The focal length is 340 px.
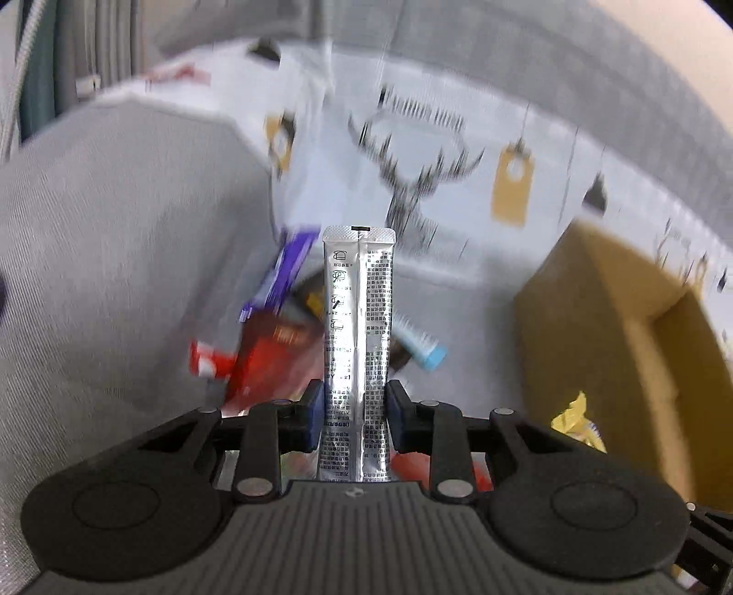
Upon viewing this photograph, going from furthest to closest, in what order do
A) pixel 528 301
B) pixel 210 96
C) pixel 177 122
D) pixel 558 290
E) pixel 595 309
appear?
pixel 528 301, pixel 558 290, pixel 595 309, pixel 210 96, pixel 177 122

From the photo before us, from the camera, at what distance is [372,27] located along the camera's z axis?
1.176 ft

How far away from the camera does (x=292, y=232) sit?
342mm

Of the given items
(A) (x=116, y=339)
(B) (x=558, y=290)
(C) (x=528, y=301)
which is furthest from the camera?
(C) (x=528, y=301)

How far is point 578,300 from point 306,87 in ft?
1.27

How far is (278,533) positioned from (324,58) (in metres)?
0.48

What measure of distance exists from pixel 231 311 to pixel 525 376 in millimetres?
294

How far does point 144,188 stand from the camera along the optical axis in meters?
0.15

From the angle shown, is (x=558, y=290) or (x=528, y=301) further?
(x=528, y=301)

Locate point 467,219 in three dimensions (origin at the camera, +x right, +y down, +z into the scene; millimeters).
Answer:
(150, -118, 436)

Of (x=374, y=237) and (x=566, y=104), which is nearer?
(x=374, y=237)

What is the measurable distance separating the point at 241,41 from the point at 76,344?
1.506 feet

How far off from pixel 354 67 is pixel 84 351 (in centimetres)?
46.0

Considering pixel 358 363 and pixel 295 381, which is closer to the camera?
pixel 358 363

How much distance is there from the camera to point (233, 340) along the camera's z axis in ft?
0.89

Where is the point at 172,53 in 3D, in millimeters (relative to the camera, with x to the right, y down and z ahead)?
(-300, -411, 375)

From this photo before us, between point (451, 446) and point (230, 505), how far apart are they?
5.3 cm

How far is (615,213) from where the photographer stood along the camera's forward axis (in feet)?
1.51

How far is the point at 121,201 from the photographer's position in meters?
0.14

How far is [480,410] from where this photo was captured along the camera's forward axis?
0.29 meters

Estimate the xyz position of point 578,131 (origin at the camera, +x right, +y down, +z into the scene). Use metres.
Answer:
(0.360, -0.285, 0.412)

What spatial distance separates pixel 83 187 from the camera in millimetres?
123

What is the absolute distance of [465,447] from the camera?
7.5 centimetres
